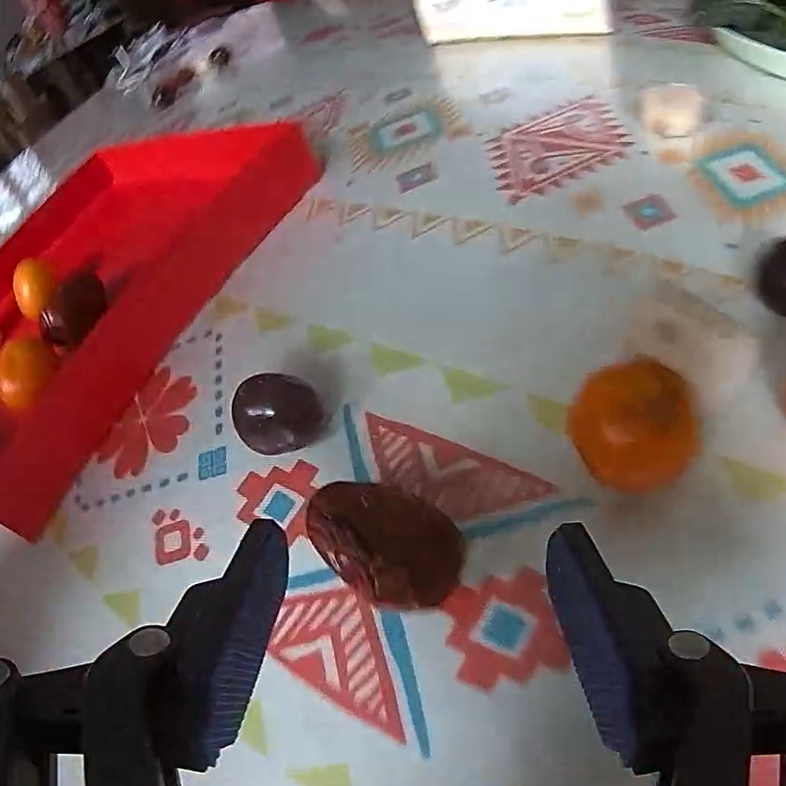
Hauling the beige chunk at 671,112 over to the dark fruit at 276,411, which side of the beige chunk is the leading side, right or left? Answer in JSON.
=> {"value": "left"}
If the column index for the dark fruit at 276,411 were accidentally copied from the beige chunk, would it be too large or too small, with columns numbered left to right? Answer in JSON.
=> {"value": "too large"}
